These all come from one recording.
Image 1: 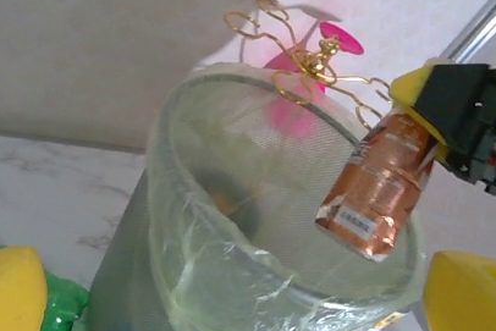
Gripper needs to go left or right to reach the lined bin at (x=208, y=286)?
left

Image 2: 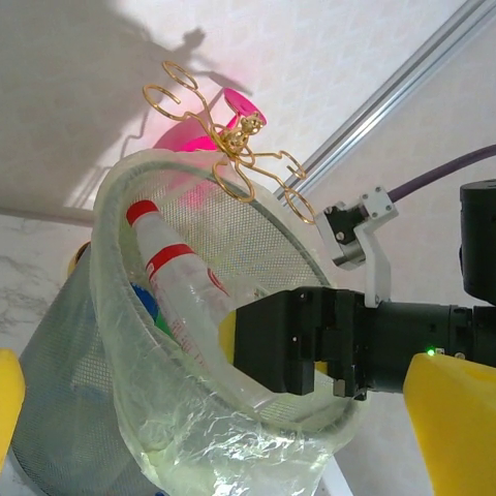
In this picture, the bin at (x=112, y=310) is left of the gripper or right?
left

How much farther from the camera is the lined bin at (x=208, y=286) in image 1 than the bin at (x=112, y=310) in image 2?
0.086 metres

